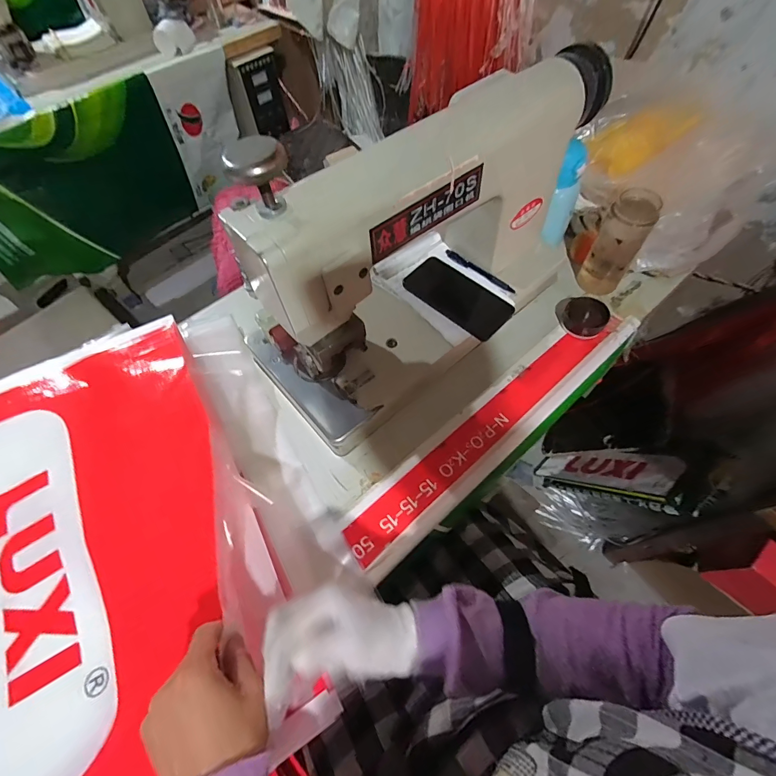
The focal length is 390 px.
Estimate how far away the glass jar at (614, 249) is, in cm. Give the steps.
Edges: (647, 189), (585, 293)
True size across the line of sight ~ 18.8 cm
Apparent size = sqrt((647 - 585)**2 + (293 - 189)**2) = 121 px
Depth = focal length * true size / apparent size = 390 * 18.8 / 121 = 60.6 cm
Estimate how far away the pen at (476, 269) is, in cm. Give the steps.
Edges: (446, 251), (515, 293)
True size across the line of sight ~ 12.9 cm
Apparent size = sqrt((515 - 446)**2 + (293 - 251)**2) = 81 px
Depth = focal length * true size / apparent size = 390 * 12.9 / 81 = 62.1 cm
